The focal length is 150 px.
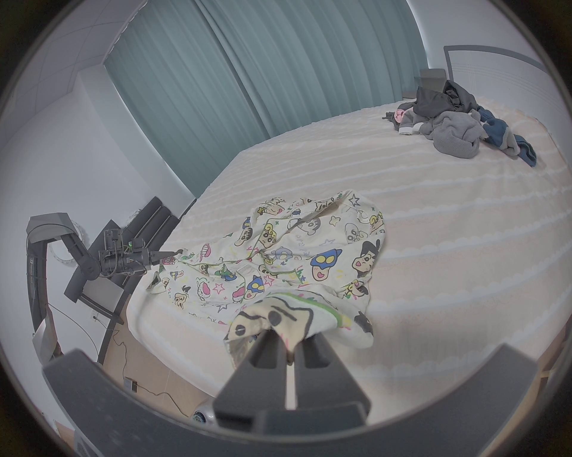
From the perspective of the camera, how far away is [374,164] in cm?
36.5

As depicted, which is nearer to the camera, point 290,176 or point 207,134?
point 290,176

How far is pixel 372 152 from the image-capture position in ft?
1.347

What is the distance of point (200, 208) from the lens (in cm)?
70.1

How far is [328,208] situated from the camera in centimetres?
29.0

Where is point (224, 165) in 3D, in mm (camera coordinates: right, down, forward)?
(-795, -808, 1830)

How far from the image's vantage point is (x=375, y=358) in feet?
0.403

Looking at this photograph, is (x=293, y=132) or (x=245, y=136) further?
(x=245, y=136)

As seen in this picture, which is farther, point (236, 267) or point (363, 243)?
point (236, 267)

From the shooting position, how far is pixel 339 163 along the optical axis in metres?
0.436

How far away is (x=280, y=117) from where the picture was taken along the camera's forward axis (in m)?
1.291

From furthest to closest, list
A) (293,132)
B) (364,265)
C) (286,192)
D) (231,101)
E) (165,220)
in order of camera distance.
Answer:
(165,220)
(231,101)
(293,132)
(286,192)
(364,265)

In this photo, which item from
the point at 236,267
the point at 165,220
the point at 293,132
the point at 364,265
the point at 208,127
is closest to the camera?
the point at 364,265

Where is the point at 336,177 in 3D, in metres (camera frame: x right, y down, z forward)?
(0.136, -0.136, 0.391)

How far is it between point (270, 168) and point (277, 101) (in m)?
1.057

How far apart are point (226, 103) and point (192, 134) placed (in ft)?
2.080

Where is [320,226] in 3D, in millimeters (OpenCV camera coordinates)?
(63, -3, 276)

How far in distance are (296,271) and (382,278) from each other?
0.124 meters

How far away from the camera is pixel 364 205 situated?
251mm

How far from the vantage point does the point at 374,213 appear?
229mm

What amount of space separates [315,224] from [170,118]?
2241mm

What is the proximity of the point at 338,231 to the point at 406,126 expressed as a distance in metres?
0.535

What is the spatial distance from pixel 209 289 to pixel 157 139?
2.434 meters
